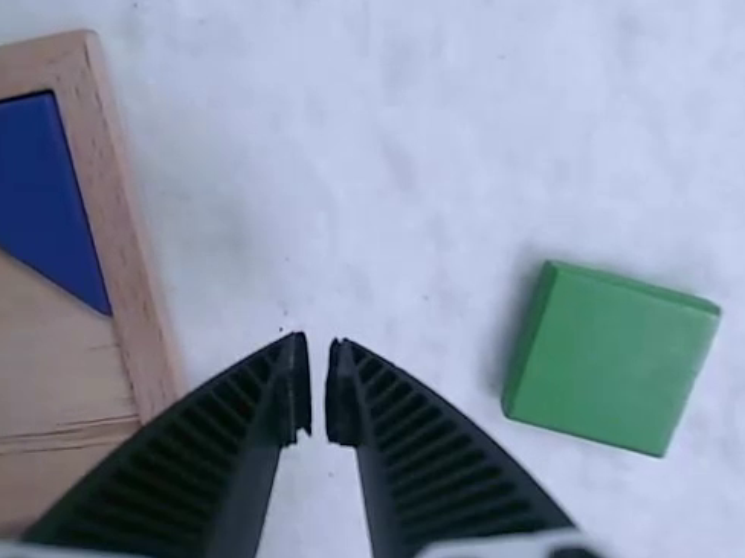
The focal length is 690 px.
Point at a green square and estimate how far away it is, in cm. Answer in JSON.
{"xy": [612, 362], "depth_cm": 14.5}
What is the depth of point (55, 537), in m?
0.08
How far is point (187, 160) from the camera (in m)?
0.15
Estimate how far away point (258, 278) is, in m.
0.15
